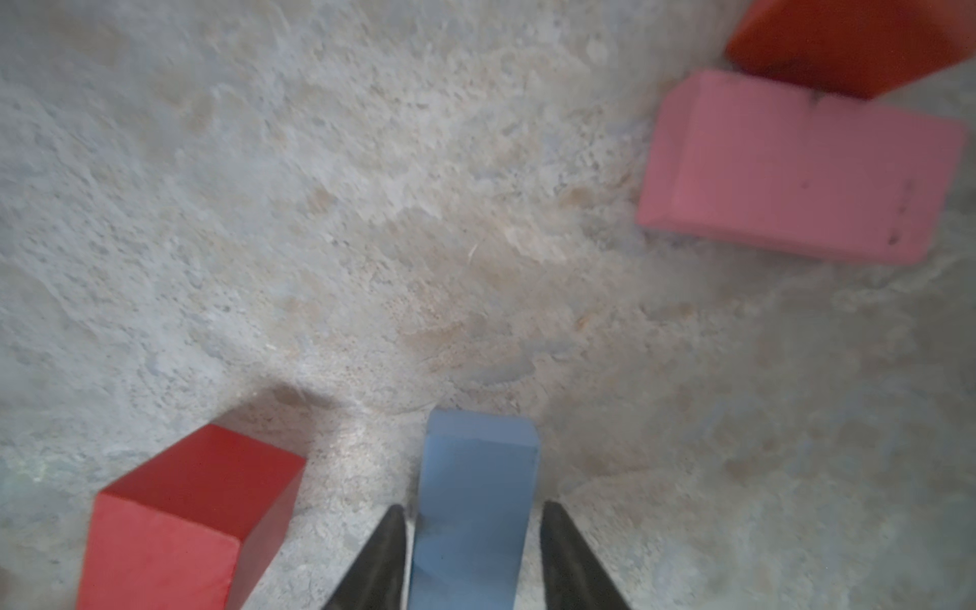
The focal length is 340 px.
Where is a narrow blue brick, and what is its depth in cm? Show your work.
Location: (479, 466)
Opposite edges: (419, 508), (527, 520)
Size in pixels = √((527 − 419)² + (520 − 508)²) = 109 px
Real size ≈ 2.7 cm
Distance from the camera = focal length × real size / size in pixels = 340 × 2.7 / 109 = 8.4 cm
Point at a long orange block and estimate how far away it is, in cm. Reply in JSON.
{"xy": [852, 47], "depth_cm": 7.1}
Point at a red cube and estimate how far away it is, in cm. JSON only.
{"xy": [188, 528], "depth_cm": 7.2}
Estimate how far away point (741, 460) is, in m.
0.104
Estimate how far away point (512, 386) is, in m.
0.100
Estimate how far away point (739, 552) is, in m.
0.109
